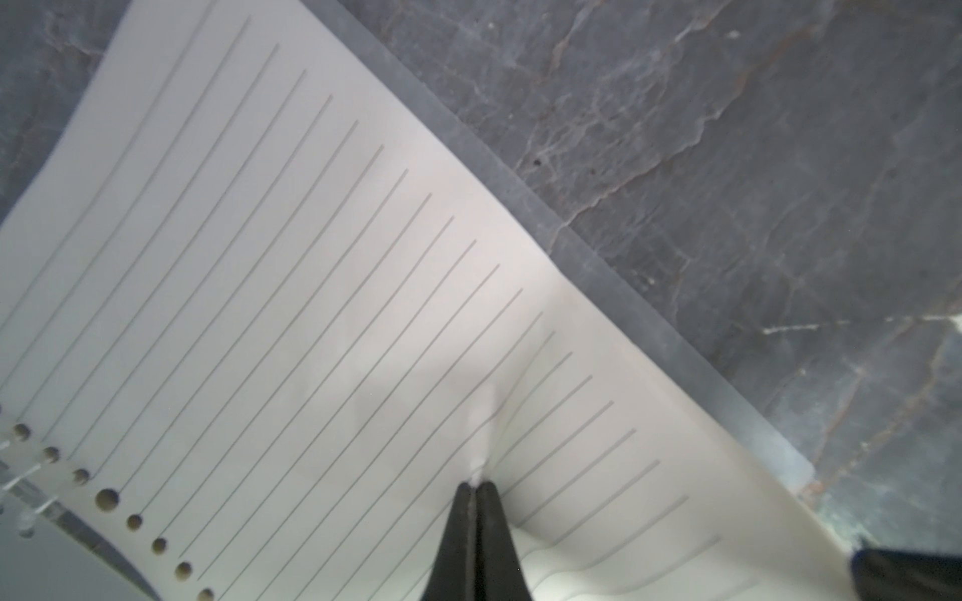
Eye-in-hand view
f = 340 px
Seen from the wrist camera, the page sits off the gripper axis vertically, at 0.04 m up.
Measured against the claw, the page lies left.
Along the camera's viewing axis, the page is 0.09 m out.
